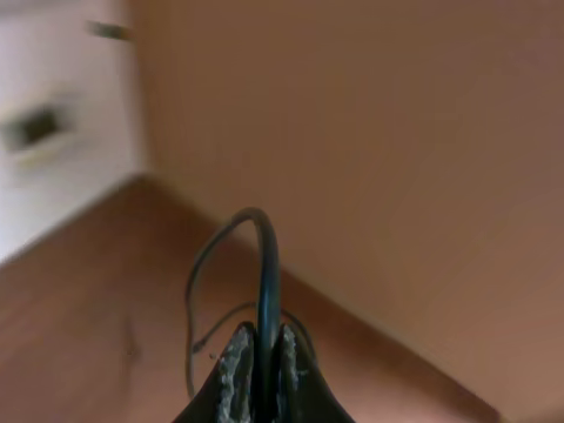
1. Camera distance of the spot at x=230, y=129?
0.593 metres
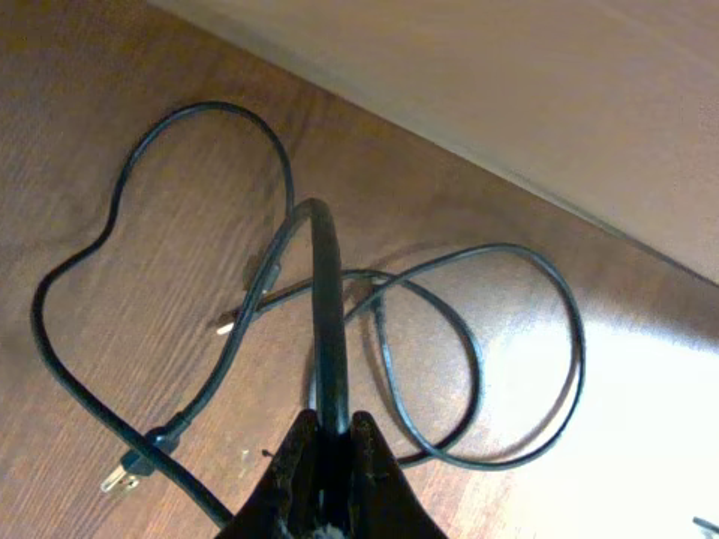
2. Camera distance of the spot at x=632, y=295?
0.375 metres
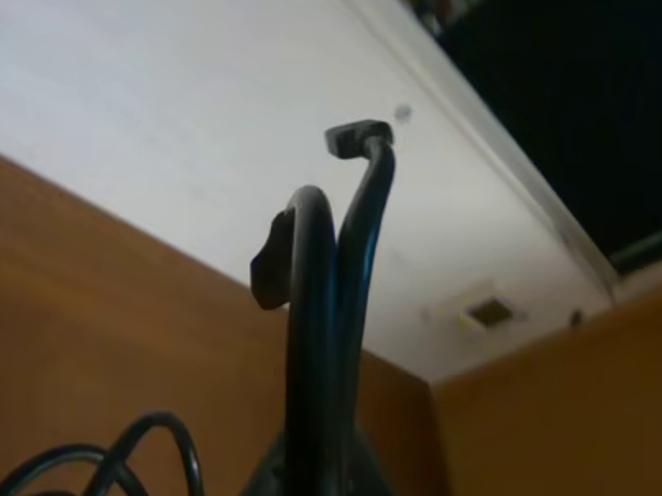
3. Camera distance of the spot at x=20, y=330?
0.478 metres
